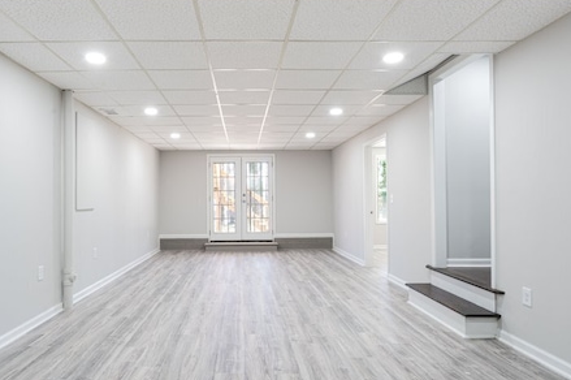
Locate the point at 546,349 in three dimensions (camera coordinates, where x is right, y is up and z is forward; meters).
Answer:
(1.78, -1.10, 2.64)

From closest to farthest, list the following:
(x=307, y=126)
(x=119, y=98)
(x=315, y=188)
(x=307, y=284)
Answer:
(x=119, y=98) → (x=307, y=284) → (x=307, y=126) → (x=315, y=188)

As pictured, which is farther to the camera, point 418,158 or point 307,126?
point 307,126

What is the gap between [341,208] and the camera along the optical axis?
25.7 feet

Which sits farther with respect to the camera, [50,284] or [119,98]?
[119,98]

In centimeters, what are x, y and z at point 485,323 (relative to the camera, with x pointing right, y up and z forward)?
(161, -109, 308)

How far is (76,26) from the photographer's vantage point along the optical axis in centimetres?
227

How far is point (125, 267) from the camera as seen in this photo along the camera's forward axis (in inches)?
215

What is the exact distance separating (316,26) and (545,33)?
1.60 meters

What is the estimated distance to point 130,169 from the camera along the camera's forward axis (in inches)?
230

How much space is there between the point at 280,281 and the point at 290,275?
0.50 meters

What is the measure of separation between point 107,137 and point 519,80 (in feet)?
15.3

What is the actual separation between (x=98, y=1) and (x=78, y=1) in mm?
115

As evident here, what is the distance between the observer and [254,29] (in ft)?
7.97

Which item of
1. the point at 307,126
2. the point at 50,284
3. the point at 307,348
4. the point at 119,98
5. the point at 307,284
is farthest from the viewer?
the point at 307,126

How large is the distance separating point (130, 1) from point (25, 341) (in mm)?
2705

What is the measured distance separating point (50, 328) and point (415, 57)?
13.0 ft

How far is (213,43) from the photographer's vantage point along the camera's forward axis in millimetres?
2605

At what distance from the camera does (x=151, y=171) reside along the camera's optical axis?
7.32 meters

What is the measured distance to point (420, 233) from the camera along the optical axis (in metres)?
4.41

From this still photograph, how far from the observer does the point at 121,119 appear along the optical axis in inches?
189

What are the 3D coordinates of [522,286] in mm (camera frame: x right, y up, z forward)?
(1764, -735, 2883)

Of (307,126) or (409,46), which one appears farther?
(307,126)
